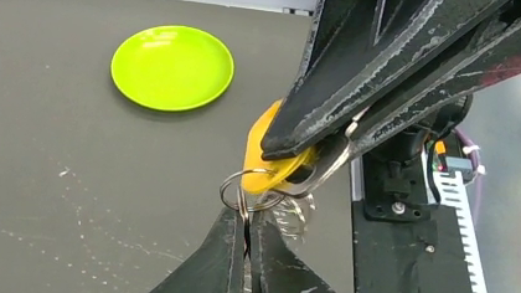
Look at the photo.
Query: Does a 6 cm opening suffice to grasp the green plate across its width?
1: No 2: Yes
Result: 1
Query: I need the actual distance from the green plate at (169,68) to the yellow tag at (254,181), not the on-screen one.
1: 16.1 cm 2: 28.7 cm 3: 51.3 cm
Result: 3
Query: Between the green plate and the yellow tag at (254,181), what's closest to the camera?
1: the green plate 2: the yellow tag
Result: 2
